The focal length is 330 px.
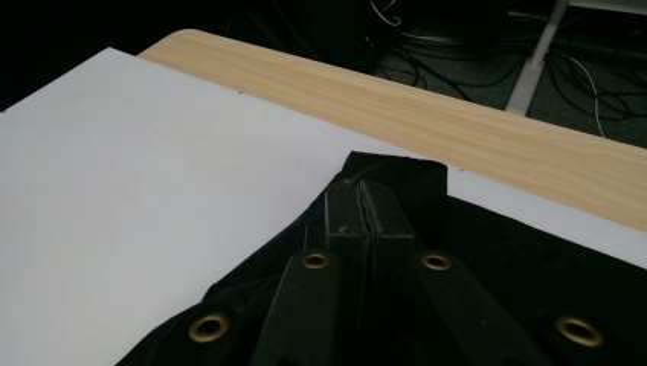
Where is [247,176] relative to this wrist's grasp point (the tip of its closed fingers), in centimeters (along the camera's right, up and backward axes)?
(-6.3, 1.1, -12.7)

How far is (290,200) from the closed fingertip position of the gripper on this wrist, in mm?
114

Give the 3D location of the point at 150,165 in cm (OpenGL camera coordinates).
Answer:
(-13.4, 1.4, -25.7)

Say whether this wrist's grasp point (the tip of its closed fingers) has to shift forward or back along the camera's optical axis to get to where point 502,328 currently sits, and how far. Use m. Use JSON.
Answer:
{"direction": "back", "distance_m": 0.062}

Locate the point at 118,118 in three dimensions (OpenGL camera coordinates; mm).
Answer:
(-186, 59, -299)

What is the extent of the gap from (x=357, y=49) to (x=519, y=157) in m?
1.133

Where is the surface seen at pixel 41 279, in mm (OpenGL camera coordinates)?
(-174, -60, -204)

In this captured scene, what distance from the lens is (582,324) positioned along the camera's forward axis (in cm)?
5.5

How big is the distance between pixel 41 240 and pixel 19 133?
14.2 centimetres

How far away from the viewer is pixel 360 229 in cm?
7.9

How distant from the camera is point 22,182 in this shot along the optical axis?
260 millimetres

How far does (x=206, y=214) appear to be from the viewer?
22.2cm

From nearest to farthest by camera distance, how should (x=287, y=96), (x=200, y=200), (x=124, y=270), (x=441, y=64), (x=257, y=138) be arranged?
(x=124, y=270) < (x=200, y=200) < (x=257, y=138) < (x=287, y=96) < (x=441, y=64)

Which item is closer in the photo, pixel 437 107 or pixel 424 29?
pixel 437 107

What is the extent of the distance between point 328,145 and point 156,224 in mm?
132

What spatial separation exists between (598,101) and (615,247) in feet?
4.385

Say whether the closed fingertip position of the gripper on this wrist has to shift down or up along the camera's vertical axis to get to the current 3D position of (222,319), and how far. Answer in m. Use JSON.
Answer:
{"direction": "down", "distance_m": 0.017}

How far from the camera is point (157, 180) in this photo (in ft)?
0.806

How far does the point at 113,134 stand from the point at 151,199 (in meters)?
0.093

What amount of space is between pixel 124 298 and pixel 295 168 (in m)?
0.132

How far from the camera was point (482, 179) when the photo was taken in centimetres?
21.7

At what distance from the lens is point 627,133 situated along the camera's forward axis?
107.7 cm

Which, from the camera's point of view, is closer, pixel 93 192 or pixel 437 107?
pixel 93 192

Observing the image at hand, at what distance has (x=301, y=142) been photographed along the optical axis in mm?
255

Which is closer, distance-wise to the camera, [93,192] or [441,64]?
[93,192]

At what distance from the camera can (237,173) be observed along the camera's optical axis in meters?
0.242

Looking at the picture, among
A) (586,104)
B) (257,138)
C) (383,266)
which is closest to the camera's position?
(383,266)
